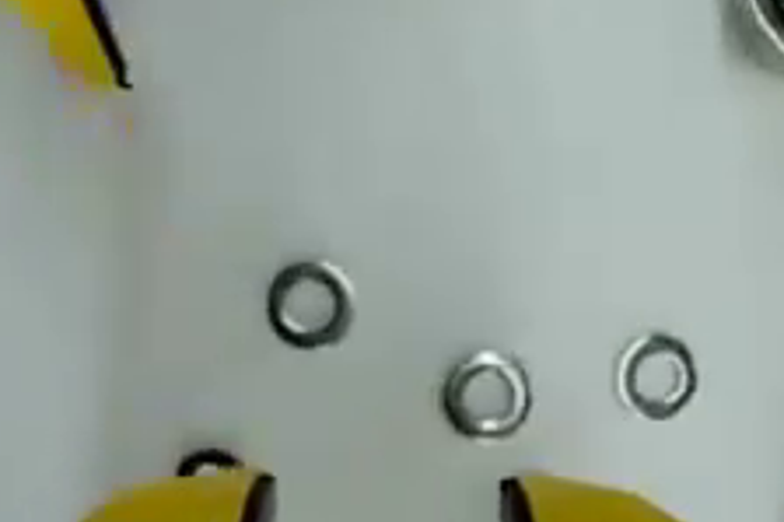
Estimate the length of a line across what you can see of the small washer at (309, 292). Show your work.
Real size ≈ 1.9 cm
Edges: (309, 261), (309, 348)
Apparent size = 348 − 261 = 87 px
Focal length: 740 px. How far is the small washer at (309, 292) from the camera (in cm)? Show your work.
Depth = focal length × real size / apparent size = 740 × 1.9 / 87 = 16.2 cm
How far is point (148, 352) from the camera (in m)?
0.158
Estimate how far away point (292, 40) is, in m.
0.172
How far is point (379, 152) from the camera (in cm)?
16.5
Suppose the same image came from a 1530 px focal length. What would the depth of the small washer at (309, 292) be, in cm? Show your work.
Depth = focal length × real size / apparent size = 1530 × 1.9 / 87 = 33.4 cm
